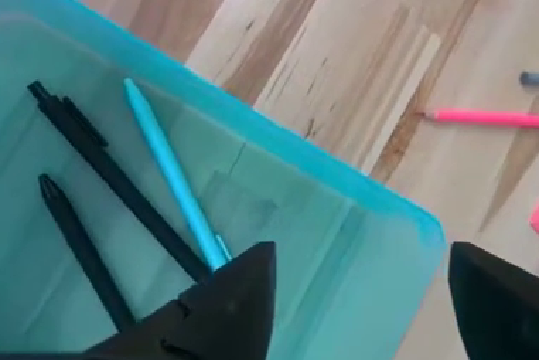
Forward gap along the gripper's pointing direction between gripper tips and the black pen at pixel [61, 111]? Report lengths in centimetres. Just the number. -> 12.7
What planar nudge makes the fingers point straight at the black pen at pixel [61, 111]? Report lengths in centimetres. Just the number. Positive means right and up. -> (-14.3, 1.3)
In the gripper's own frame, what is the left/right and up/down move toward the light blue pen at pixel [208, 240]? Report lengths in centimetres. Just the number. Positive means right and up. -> (-7.9, -6.2)
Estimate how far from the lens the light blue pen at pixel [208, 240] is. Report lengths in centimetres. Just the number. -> 25.9
